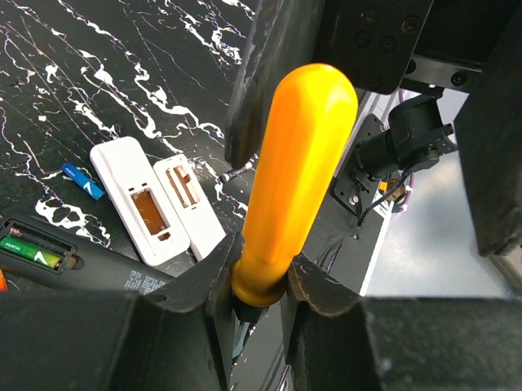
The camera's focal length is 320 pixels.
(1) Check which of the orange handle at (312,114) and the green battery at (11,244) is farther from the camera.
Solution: green battery
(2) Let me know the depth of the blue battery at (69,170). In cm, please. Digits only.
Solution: 30
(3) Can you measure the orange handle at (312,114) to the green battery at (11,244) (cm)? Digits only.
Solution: 29
